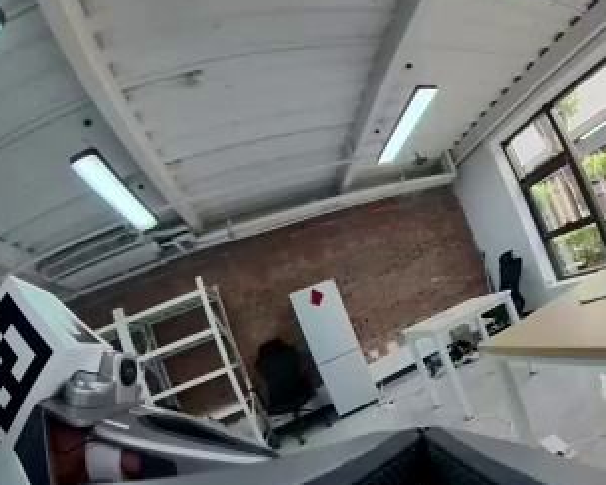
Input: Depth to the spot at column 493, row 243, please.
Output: 142.7 inches
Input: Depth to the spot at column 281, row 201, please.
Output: 163.2 inches
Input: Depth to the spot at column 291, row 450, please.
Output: 100.7 inches
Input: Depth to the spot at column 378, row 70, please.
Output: 83.2 inches
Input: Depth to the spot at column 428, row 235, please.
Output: 157.7 inches
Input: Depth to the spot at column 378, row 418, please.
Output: 94.7 inches
